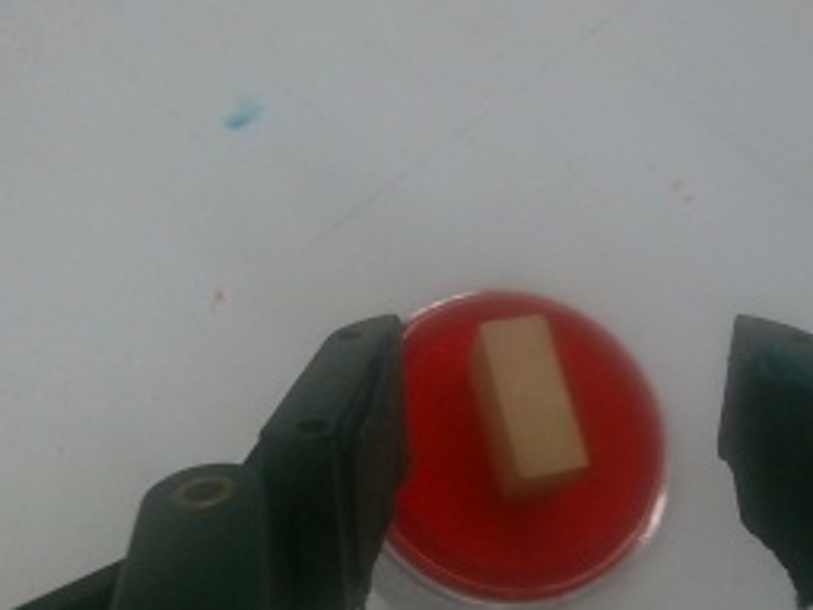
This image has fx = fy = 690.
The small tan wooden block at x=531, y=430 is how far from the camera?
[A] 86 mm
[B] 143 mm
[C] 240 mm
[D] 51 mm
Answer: B
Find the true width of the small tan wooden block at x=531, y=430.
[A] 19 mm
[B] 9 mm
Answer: A
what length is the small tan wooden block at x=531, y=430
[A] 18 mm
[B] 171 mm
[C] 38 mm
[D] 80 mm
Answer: C
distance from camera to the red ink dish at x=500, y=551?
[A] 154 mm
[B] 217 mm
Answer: A
